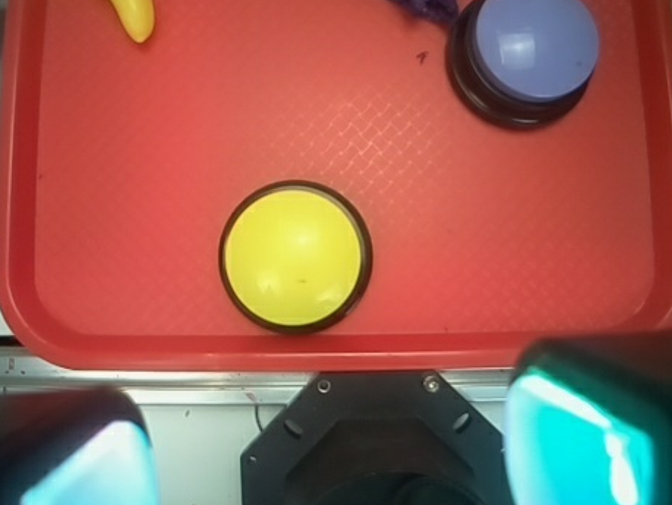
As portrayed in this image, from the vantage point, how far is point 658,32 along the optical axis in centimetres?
28.1

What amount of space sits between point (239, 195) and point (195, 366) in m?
0.10

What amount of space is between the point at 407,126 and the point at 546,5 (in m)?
0.10

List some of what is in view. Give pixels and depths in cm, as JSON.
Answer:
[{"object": "yellow button", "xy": [293, 256], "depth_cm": 25.0}]

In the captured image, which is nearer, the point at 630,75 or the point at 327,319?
the point at 327,319

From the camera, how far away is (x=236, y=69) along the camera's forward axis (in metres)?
0.29

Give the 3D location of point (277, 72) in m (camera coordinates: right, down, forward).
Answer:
(-0.035, -0.108, 0.287)

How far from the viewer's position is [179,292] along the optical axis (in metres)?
0.28

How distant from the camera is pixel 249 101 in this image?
287 millimetres

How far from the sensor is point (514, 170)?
28.9 centimetres

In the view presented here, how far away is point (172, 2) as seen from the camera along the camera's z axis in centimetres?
28.8

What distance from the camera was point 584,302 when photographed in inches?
11.28

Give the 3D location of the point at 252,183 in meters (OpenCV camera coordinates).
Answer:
(-0.049, -0.041, 0.285)

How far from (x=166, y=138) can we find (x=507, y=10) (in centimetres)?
20.9

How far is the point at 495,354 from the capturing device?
10.78 inches

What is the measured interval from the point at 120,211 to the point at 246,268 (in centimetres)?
9.3
